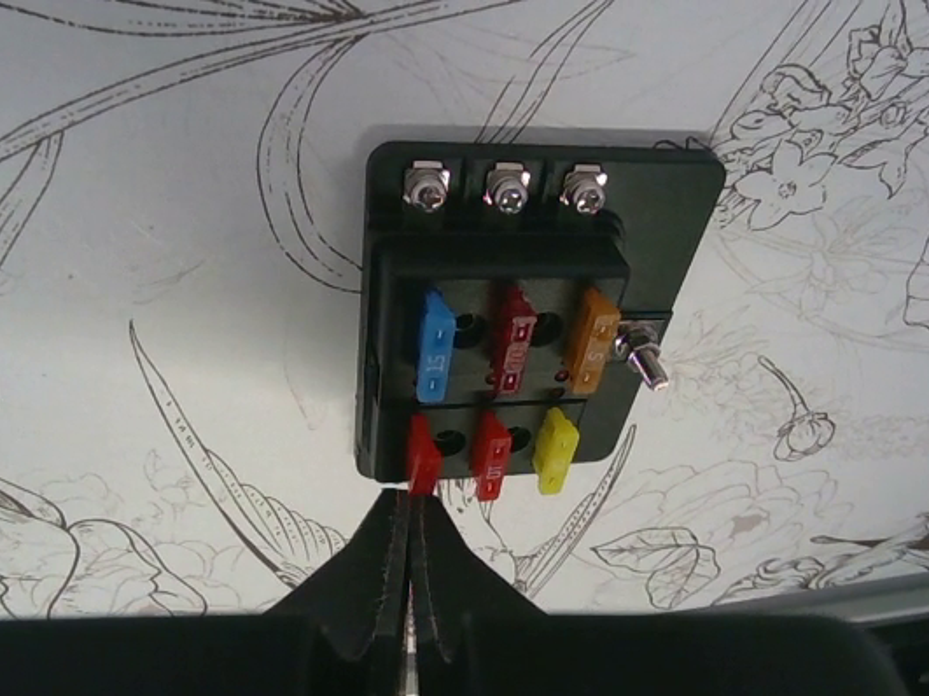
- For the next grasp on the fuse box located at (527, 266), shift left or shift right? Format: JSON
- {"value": "right"}
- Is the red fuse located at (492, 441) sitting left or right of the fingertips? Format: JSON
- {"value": "right"}
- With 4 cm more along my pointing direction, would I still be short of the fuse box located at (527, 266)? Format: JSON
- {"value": false}
